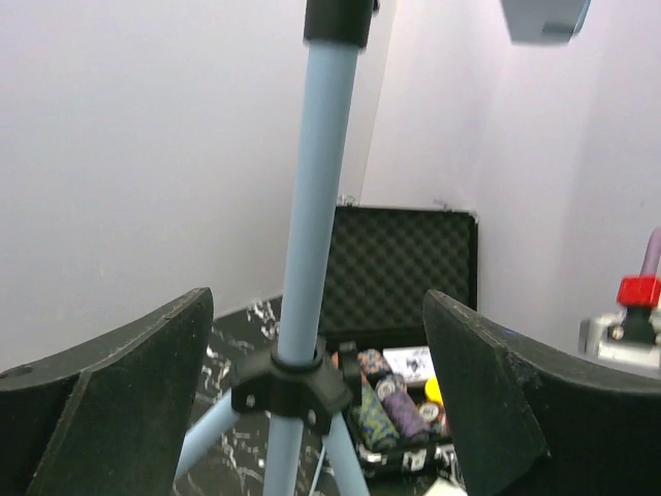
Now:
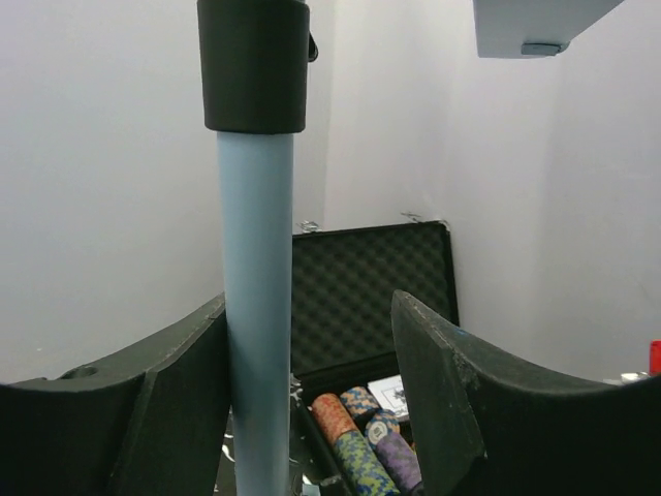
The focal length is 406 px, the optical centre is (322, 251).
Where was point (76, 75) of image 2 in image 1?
[164, 40]
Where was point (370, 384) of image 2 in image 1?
[384, 351]
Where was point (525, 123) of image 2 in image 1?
[561, 125]
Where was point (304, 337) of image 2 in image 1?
[329, 299]
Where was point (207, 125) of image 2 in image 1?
[305, 35]
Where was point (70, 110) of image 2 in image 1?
[155, 69]
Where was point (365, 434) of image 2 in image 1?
[374, 389]
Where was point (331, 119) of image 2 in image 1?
[378, 108]
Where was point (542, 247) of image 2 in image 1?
[565, 245]
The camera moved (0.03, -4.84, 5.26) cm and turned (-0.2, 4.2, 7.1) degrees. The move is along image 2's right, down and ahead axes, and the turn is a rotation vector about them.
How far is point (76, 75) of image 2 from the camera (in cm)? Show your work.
In image 1: (164, 40)
Lens distortion: small
Without the rotation = (164, 40) rotated by (0.2, -4.2, -7.1) degrees = (102, 55)
Parallax in x = 102 - 76 = 26 px
Pixels from centre = 102 - 322 = -220 px
Depth = (focal length * move right - pixels from centre * move ahead) / parallax = (406 * 0.03 - (-220) * 5.26) / 26 = (12.18 - (-1157.2)) / 26 = 1169.38 / 26 = 45.0 cm
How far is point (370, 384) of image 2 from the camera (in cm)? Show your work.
In image 1: (384, 351)
Lens distortion: small
Without the rotation = (384, 351) rotated by (0.2, -4.2, -7.1) degrees = (365, 342)
Parallax in y = 342 - 384 = -42 px
Pixels from centre = 342 - 251 = 91 px
Depth = (focal length * move down - pixels from centre * move ahead) / parallax = (406 * (-4.84) - 91 * 5.26) / (-42) = (-1965.04 - 478.66) / (-42) = -2443.7 / (-42) = 58.2 cm
